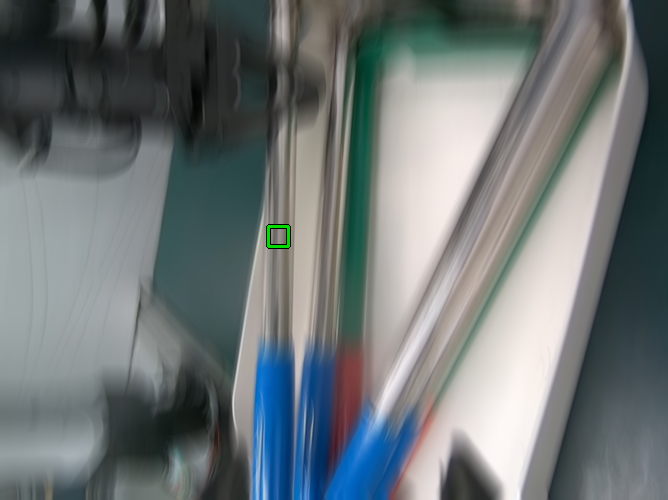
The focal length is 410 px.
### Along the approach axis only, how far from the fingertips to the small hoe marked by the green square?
19.4 centimetres

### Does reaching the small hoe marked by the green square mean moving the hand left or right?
Left

